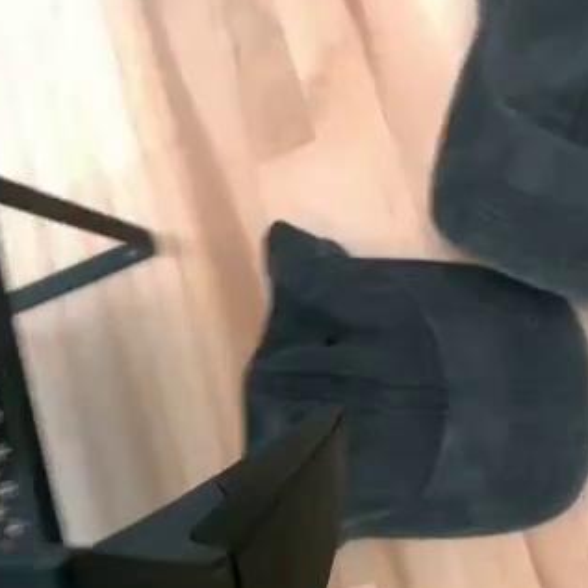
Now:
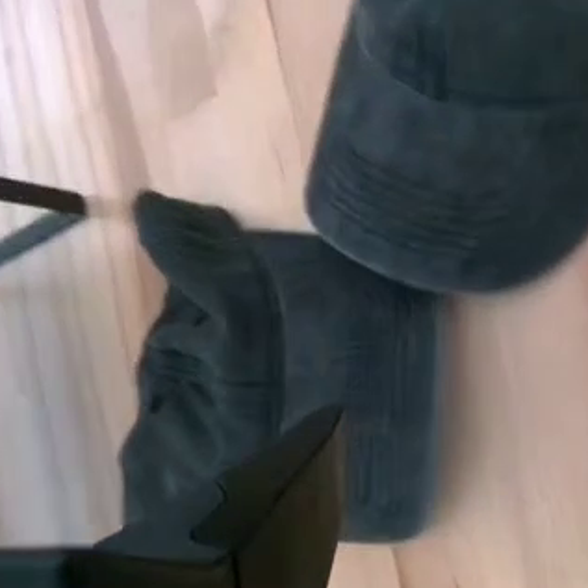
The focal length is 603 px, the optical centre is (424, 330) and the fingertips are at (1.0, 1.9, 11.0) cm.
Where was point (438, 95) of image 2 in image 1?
out of view
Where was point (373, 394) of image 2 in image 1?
[533, 390]
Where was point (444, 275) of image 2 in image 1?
out of view
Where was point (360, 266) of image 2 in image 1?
[513, 280]
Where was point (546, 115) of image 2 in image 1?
out of view
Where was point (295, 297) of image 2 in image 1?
[440, 312]
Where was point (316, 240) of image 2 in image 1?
[437, 264]
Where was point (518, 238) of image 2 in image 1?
out of view
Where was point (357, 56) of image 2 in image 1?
[497, 110]
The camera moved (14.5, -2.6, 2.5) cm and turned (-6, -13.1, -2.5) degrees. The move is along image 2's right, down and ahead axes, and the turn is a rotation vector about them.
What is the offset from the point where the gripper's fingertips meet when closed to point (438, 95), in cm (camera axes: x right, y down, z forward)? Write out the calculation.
In image 1: out of view, so can't triangulate
Depth ~ 23.8 cm
Right of the camera = (x - centre x) * depth / focal length = (438 - 424) * 23.8 / 603 = 0.6 cm
Down from the camera = (y - centre y) * depth / focal length = (95 - 330) * 23.8 / 603 = -9.3 cm
Offset = (right, down, depth) - fingertips = (0.6, -9.3, 23.8) - (1.0, 1.9, 11.0) = (-0.4, -11.2, 12.8) cm
Between the fingers? no
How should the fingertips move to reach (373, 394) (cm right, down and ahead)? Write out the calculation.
In image 1: (533, 390)
Lens distortion: small
With the camera's turn undone = (533, 390) rotated by (6, 13.1, 2.5) degrees = (682, 337)
Shift in x = 682 - 373 = 309 px
Pixels from centre = 682 - 424 = 258 px
Depth = (focal length * move right - pixels from centre * move ahead) / shift = (603 * 14.5 - 258 * 2.5) / 309 = (8743.5 - 645) / 309 = 8098.5 / 309 = 26.2 cm
Right of the camera = (x - centre x) * depth / focal length = (373 - 424) * 26.2 / 603 = -2.2 cm
Down from the camera = (y - centre y) * depth / focal length = (394 - 330) * 26.2 / 603 = 2.8 cm
Offset = (right, down, depth) - fingertips = (-2.2, 2.8, 26.2) - (1.0, 1.9, 11.0) = (-3.2, 0.9, 15.2) cm
Between the fingers? no
